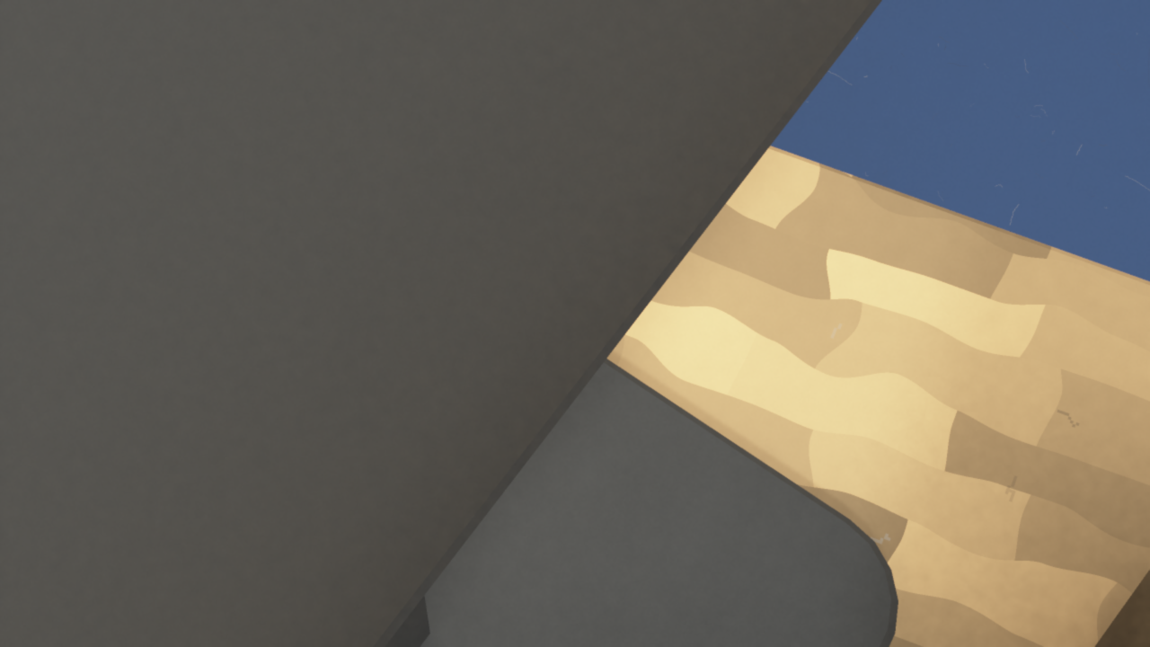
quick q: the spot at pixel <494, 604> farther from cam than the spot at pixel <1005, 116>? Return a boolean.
false
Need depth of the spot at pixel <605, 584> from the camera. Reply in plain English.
In camera coordinates, the spot at pixel <605, 584> has a depth of 0.603 m.
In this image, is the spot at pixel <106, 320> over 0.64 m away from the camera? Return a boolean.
false
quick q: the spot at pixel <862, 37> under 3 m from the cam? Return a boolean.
true
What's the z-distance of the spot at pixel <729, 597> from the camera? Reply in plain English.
The camera sees the spot at pixel <729, 597> at a depth of 0.602 m.
